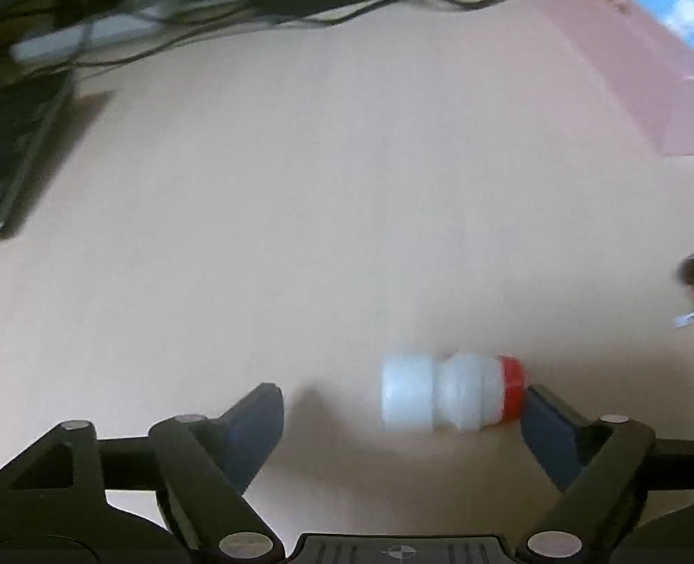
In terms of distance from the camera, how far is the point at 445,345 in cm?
18.6

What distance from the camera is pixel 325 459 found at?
164 mm

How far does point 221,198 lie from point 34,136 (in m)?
0.139

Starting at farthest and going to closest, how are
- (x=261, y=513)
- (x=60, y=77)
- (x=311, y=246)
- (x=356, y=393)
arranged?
1. (x=60, y=77)
2. (x=311, y=246)
3. (x=356, y=393)
4. (x=261, y=513)

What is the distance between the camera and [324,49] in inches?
13.33

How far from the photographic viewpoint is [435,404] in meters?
0.157

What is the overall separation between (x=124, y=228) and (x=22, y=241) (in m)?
0.070

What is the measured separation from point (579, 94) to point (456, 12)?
5.57 inches

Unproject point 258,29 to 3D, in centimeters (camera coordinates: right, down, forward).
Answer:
(-7.4, -19.6, 37.4)

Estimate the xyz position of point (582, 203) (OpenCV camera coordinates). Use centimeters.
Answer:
(10.8, -3.6, 22.2)

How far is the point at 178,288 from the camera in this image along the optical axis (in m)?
0.217

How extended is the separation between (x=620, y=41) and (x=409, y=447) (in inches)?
10.33

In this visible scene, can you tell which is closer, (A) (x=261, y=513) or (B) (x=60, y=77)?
(A) (x=261, y=513)

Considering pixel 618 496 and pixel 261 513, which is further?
pixel 261 513

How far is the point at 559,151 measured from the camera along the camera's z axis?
245 millimetres

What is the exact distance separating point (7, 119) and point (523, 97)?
320mm

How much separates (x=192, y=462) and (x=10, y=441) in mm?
148

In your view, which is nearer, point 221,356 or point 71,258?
point 221,356

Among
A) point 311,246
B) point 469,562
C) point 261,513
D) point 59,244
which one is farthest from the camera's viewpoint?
point 59,244

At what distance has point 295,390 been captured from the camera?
18.2 centimetres

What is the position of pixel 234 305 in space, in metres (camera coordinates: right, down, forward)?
(-0.045, 0.009, 0.208)

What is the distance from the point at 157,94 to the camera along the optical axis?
1.076 ft

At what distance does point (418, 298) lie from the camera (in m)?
0.200
